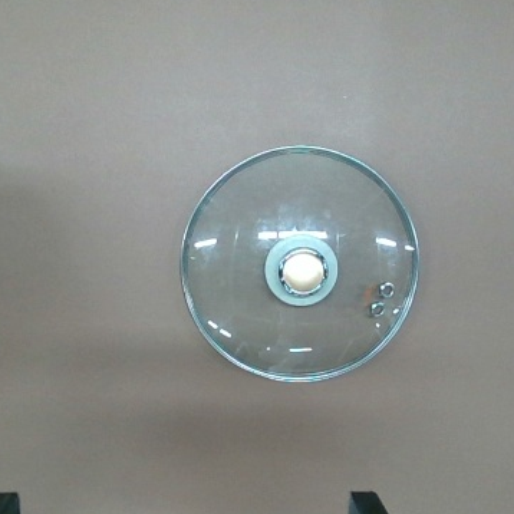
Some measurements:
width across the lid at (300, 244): 23.9 cm
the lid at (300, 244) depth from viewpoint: 53.3 cm
